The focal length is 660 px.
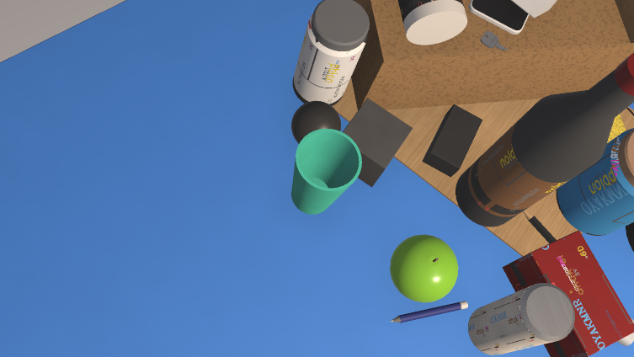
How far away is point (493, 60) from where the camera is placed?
28.28 inches

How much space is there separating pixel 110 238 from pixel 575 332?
485 mm

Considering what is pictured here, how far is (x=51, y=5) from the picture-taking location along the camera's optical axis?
1.68 m

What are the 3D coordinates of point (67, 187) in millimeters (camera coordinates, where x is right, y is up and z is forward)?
(-268, -9, 703)

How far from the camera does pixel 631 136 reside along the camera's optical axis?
674 millimetres

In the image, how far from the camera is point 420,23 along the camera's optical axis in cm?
72.3

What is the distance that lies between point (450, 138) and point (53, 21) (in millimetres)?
1270

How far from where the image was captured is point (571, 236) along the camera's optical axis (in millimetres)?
701

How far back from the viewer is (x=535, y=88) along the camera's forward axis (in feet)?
2.66

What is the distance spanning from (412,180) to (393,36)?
0.632 ft

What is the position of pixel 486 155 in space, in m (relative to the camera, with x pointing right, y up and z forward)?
(0.179, 0.025, 0.699)

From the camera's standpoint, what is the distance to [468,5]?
0.87 m

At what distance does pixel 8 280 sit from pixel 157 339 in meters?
0.16

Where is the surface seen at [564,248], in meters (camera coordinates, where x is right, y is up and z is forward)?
(0.259, -0.074, 0.695)

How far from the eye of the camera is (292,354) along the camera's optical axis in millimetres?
682

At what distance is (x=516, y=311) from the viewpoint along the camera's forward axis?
23.99 inches
